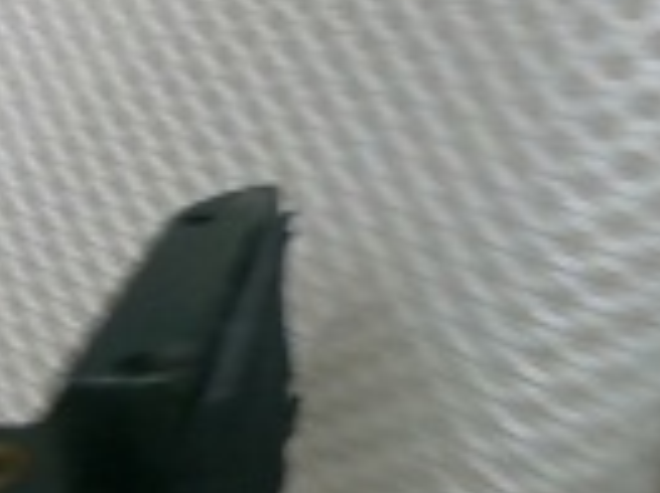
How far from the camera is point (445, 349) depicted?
128mm

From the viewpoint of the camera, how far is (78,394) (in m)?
0.07

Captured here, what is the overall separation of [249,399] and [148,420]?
1.4 cm

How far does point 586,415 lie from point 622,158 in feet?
0.09

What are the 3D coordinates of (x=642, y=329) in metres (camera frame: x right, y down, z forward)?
(0.034, 0.009, 0.116)

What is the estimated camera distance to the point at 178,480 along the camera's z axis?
0.241ft

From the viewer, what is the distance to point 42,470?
0.231ft

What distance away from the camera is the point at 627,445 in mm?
116

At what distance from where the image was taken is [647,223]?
11.6cm

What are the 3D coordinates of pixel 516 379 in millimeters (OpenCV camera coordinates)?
(21, 15, 122)

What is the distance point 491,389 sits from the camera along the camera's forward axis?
0.12 meters

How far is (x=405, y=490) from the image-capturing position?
0.424ft

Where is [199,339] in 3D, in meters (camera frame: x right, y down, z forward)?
(-0.009, 0.006, 0.078)

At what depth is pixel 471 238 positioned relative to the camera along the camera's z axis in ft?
0.42
